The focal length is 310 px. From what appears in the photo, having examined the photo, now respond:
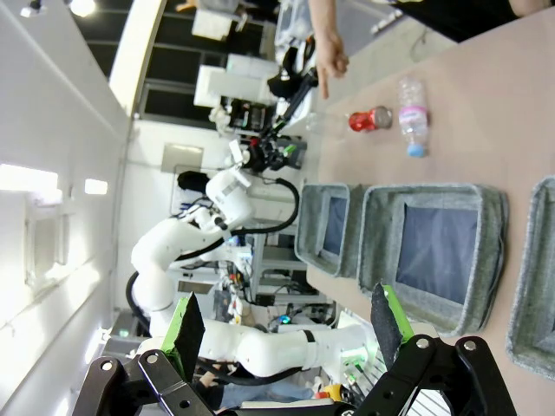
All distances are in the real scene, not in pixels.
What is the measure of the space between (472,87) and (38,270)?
10.340 feet

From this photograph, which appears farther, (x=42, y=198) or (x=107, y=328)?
(x=107, y=328)

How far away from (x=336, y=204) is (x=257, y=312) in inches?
69.09

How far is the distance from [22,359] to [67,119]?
236.1cm

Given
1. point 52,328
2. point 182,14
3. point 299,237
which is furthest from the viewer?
point 182,14

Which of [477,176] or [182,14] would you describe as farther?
[182,14]

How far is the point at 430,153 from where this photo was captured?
563mm

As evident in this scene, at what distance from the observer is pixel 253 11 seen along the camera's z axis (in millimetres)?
3410

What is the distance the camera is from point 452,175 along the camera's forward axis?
504 mm

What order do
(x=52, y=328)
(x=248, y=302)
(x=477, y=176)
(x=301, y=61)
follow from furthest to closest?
(x=52, y=328) → (x=248, y=302) → (x=301, y=61) → (x=477, y=176)

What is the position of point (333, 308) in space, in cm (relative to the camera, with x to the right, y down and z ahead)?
(48.5, 79.0, 262.6)

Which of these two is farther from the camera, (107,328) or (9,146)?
(107,328)

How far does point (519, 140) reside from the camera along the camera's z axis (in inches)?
14.37

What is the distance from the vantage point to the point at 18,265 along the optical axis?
190.2 centimetres

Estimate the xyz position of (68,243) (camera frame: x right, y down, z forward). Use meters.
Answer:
(-2.280, 0.308, 2.967)

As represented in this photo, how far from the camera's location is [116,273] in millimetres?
5284

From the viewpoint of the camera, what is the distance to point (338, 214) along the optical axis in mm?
883

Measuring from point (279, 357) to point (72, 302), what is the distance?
3.316 metres

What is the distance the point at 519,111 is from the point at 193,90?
581.0 centimetres

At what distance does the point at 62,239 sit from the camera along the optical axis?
2791 millimetres

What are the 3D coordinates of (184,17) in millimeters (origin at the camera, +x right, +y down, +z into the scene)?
(-1796, -3849, 5160)

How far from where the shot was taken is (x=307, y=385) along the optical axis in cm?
283.7

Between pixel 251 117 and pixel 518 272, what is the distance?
182.24 inches
